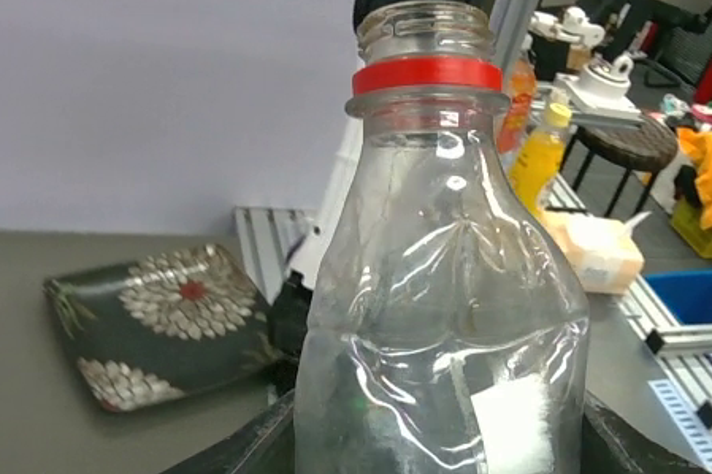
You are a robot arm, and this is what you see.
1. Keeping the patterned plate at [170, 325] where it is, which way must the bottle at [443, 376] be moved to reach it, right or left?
left
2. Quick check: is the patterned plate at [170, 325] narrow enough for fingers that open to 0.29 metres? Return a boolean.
true
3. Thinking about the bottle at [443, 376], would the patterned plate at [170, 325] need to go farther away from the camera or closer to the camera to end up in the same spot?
closer
